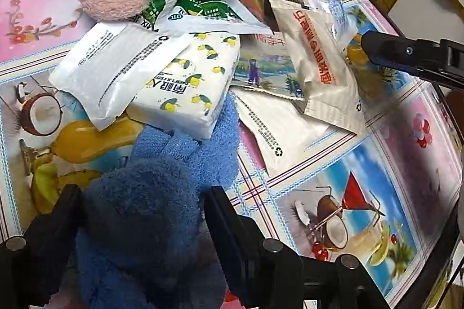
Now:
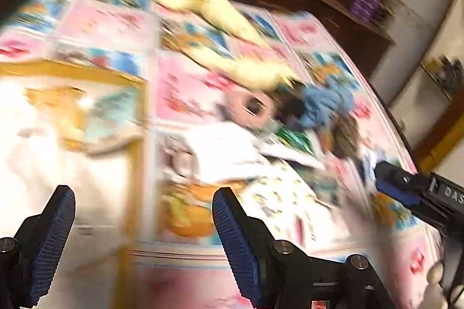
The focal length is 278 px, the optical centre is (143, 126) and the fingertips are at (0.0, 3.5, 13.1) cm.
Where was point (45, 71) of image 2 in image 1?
out of view
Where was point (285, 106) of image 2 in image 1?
out of view
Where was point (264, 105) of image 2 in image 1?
out of view
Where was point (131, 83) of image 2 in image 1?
out of view
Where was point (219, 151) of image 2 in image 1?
[90, 71]
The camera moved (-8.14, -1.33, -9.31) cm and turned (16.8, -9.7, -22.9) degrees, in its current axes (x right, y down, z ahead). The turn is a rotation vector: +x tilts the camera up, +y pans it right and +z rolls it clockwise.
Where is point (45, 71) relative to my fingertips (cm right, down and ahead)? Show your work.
Same point in image 1: out of view, so can't triangulate
Depth by eye ~ 29.4 cm
Right of the camera ~ -11.0 cm
Down from the camera ~ -6.1 cm
From the fingertips = (right, down, depth) - fingertips = (-11.0, -6.1, 29.4) - (0.0, 3.5, 13.1) = (-11.0, -9.6, 16.3) cm
Would the fingertips close on that exact spot? no
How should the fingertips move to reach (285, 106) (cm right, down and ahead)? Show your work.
Same point in image 1: out of view, so can't triangulate
Depth by eye ~ 31.5 cm
Right of the camera ~ 17.9 cm
Down from the camera ~ -2.5 cm
From the fingertips = (right, down, depth) - fingertips = (17.9, -2.5, 31.5) - (0.0, 3.5, 13.1) = (17.9, -6.0, 18.4) cm
Would the fingertips close on that exact spot? no
